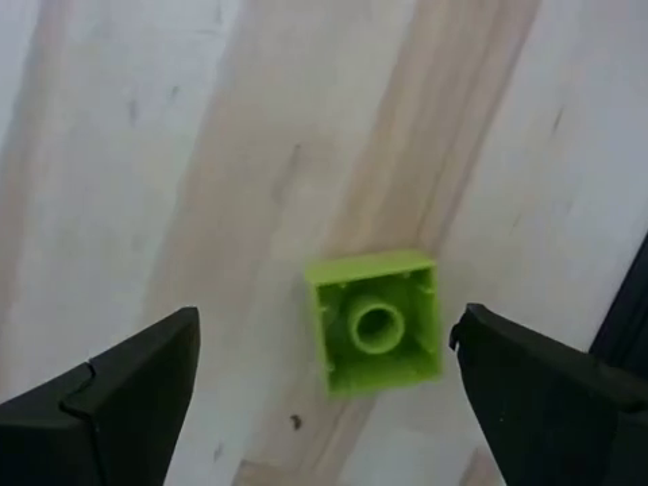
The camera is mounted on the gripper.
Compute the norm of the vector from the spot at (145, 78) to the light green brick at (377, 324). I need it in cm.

About 9.0 cm apart.

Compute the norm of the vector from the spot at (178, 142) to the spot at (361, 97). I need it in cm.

About 5.2 cm apart.

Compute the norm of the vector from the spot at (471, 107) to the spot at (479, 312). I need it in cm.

About 6.0 cm apart.

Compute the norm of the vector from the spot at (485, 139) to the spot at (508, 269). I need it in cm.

About 4.1 cm apart.

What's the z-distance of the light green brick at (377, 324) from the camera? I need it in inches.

Close to 4.7 in.

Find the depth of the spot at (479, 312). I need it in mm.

Maybe 106 mm.

